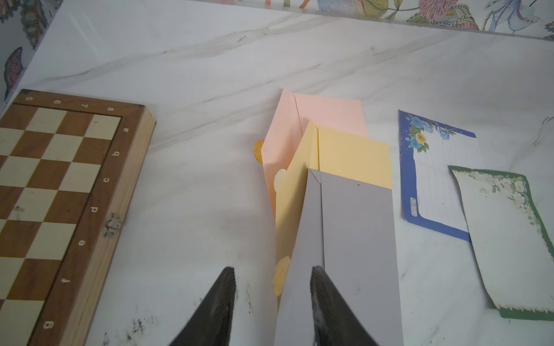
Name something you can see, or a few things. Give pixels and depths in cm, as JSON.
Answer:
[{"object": "grey envelope", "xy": [356, 239], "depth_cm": 21.6}]

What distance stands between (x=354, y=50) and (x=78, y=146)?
1.339 feet

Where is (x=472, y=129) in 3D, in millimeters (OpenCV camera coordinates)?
(318, -59, 311)

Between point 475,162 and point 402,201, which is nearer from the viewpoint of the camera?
point 402,201

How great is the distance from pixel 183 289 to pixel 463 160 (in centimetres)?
39.2

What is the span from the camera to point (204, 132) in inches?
9.53

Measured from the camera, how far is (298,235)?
0.21 metres

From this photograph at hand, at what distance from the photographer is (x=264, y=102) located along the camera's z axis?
0.894 ft

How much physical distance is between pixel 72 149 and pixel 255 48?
26.4 cm

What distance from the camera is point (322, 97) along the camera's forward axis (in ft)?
0.95

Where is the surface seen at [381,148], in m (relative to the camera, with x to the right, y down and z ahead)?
(0.148, -0.026, 0.269)

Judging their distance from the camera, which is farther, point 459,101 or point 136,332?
point 459,101

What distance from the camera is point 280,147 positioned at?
0.22 metres

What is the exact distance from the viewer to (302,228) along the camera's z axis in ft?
0.69

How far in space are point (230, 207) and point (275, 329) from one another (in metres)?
0.11

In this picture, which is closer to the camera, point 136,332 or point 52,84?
point 136,332

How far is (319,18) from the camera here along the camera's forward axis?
1.206 ft

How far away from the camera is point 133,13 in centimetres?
30.6
